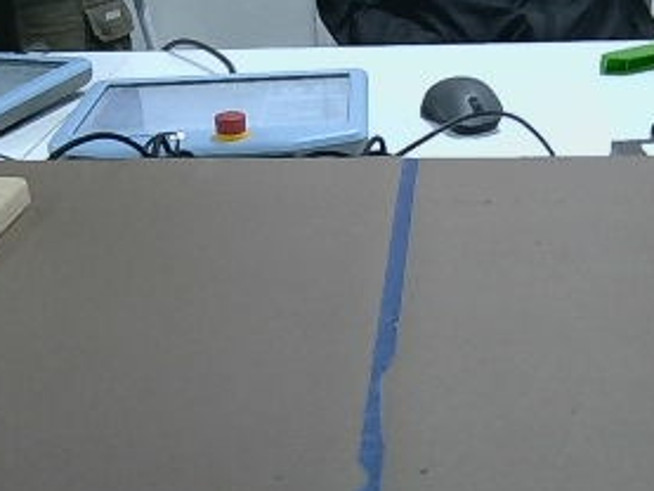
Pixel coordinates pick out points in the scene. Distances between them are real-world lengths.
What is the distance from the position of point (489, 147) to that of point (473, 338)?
555mm

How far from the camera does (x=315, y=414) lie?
454mm

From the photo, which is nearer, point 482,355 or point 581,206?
point 482,355

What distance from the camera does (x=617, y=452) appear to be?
42.0 cm

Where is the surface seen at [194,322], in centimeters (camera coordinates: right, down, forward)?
(-6.4, 3.7, 53.2)

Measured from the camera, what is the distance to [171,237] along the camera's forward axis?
2.046ft

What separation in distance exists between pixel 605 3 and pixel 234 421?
1416 millimetres

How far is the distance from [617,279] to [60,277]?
292mm

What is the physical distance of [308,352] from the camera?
1.643 feet

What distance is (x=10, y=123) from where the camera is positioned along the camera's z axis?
113.8 cm

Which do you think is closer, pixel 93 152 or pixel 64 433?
pixel 64 433

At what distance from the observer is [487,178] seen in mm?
685

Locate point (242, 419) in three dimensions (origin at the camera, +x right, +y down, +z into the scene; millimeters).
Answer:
(-35, 72, 453)

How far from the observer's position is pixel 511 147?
103.5cm

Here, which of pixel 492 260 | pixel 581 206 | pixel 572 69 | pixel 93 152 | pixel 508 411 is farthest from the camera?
pixel 572 69

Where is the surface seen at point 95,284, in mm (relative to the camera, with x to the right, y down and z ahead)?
(-121, 20, 574)

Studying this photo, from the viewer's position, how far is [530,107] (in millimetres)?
1135

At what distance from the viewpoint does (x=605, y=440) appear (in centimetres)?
42.8

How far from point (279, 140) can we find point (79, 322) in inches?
18.71

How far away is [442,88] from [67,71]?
424 mm

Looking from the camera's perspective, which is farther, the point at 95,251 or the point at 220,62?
the point at 220,62

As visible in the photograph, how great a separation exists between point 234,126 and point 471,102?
250 millimetres

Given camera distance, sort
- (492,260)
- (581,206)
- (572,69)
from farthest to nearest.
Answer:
(572,69)
(581,206)
(492,260)
